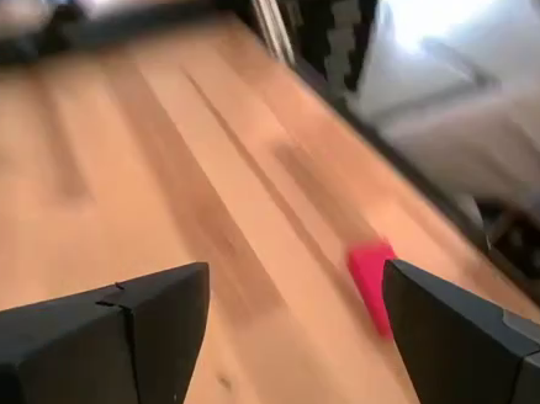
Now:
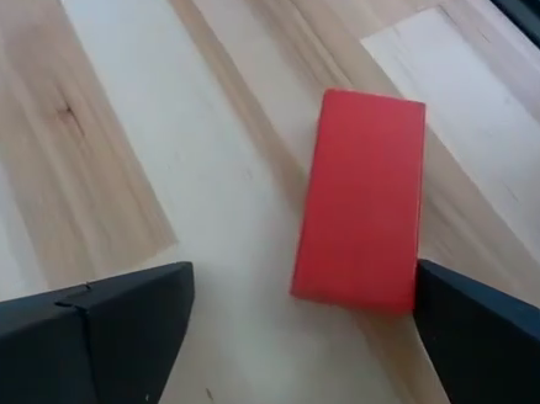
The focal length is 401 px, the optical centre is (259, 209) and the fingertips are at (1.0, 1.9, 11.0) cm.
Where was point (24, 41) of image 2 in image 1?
[203, 212]
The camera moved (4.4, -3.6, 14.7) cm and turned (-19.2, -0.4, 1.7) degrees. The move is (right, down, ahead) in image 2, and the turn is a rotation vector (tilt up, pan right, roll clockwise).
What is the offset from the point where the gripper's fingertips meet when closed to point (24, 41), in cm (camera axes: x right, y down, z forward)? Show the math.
Same point in image 1: (203, 212)
Lens distortion: small
Without the rotation = (203, 212) rotated by (19.2, 0.4, -1.7) degrees = (201, 75)
Disparity in x = 201 - 24 = 177 px
Pixels from centre = 201 - 259 = -58 px
Depth = (focal length · move right - pixels from centre · move ahead) / disparity = (401 · 4.4 - (-58) · 14.7) / 177 = (1764.4 - (-852.6)) / 177 = 2617 / 177 = 14.8 cm
Right of the camera ≈ -8.9 cm
Down from the camera ≈ -6.3 cm
Offset = (right, down, depth) - fingertips = (-8.9, -6.3, 14.8) - (1.0, 1.9, 11.0) = (-9.9, -8.2, 3.8) cm
Between the fingers? no
